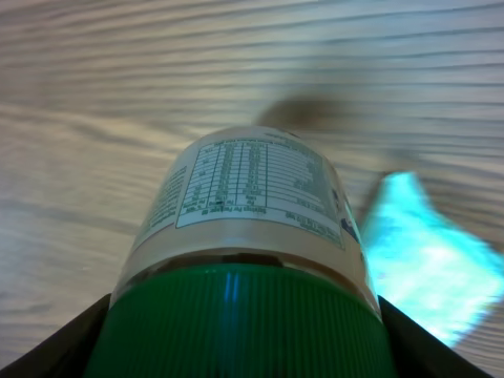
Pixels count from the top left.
Pushing it away from the image centre, which direction does the teal packet at pixel (443, 277) go: left or right?
[a] left
[b] right
b
A horizontal scan of the image sees the teal packet at pixel (443, 277) before the white label at pixel (258, 182). At which edge, left or right, does the scan finish?
[a] right
[b] left
b
In a re-render with exponential distance fog, which would show stronger contrast, the white label at pixel (258, 182) or the teal packet at pixel (443, 277)?
[a] the teal packet
[b] the white label
b
